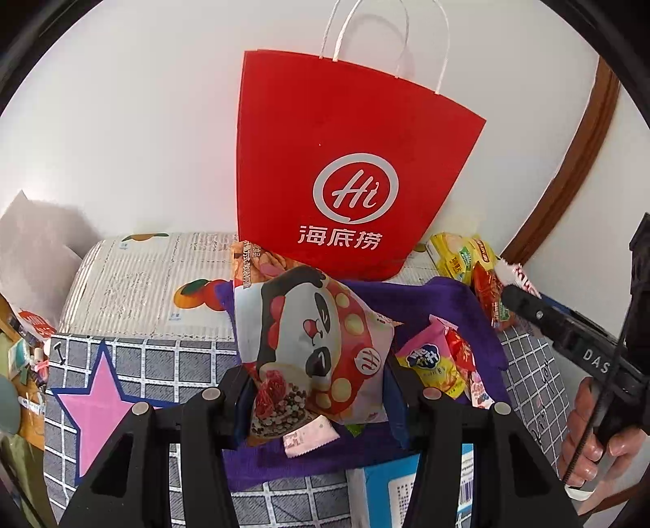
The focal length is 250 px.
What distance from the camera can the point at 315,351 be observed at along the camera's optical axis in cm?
8.9

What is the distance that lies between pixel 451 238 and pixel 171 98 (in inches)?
19.05

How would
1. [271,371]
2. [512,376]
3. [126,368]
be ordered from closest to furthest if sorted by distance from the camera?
[271,371] → [126,368] → [512,376]

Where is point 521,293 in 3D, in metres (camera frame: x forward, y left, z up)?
(0.134, -0.141, -0.008)

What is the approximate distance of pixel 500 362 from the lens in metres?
0.276

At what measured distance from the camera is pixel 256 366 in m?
0.083

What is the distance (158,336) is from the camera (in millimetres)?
244

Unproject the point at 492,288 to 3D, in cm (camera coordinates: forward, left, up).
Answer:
(34.2, -28.3, -0.9)

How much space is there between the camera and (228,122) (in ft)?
0.806

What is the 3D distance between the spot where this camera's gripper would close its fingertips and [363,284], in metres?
0.195

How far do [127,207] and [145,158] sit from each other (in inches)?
3.64

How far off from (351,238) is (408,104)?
15.9 cm

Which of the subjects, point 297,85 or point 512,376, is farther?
point 512,376

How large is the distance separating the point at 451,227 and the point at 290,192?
1.288 ft

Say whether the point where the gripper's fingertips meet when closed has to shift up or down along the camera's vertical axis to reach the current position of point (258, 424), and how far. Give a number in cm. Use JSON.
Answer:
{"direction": "down", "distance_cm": 1.8}

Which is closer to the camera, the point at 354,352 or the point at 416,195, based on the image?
the point at 354,352

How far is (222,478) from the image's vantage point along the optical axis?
0.046 meters

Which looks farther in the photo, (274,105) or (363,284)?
(363,284)

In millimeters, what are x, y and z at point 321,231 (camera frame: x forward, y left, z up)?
(267, -1, 55)

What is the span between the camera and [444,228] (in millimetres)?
465

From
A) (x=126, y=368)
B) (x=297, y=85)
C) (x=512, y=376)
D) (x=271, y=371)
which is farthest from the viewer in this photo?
(x=512, y=376)

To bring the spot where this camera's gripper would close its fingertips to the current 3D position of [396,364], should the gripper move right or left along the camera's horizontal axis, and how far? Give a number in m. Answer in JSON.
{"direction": "right", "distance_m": 0.032}

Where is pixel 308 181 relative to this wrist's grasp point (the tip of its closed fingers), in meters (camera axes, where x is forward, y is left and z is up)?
(0.082, 0.011, 0.125)

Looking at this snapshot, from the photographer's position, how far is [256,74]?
0.126m

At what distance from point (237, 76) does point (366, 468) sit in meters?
0.413

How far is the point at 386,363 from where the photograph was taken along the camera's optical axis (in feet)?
0.326

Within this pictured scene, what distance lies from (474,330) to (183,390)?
0.389m
